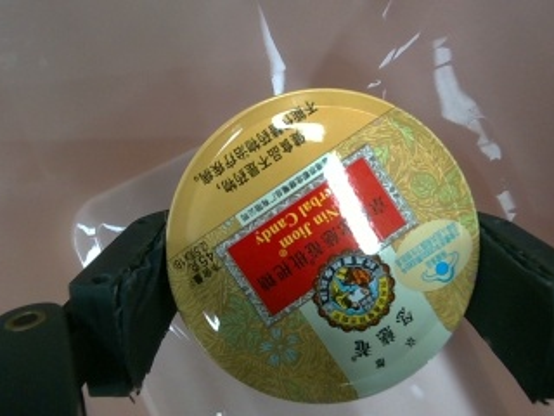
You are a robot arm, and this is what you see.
In camera coordinates, the round candy tin @ x=321, y=248 has a depth of eight centimetres.
In camera coordinates, the point at x=38, y=214 has a depth of seventeen centimetres.
In camera coordinates, the point at x=96, y=378 has a depth of seven centimetres.
In camera coordinates, the point at x=409, y=305 has a depth of eight centimetres.
